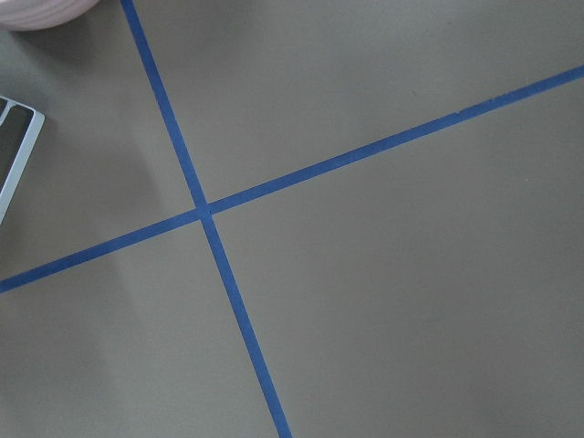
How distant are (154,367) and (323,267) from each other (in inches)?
6.34

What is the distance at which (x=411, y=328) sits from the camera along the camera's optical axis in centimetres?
35.4

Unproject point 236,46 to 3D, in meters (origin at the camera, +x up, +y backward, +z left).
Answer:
(0.150, -0.366, 0.048)

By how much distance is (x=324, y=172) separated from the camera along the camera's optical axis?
1.183 feet

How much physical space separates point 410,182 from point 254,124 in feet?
0.465

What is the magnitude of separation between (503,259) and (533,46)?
0.189 meters

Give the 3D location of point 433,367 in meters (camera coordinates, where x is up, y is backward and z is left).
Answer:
(-0.121, -0.352, -0.117)

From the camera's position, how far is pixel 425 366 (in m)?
0.352

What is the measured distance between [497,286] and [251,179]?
8.91 inches

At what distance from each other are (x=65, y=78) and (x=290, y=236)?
0.772ft

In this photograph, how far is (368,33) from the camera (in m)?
0.368

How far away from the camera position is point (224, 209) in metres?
0.357

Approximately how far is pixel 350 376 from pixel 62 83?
0.347 meters

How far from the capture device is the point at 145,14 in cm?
36.6

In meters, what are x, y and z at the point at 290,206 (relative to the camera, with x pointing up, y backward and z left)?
(0.013, -0.358, 0.002)

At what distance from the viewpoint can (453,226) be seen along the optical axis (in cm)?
35.9

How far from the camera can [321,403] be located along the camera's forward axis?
349 mm

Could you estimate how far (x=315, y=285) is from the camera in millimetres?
355
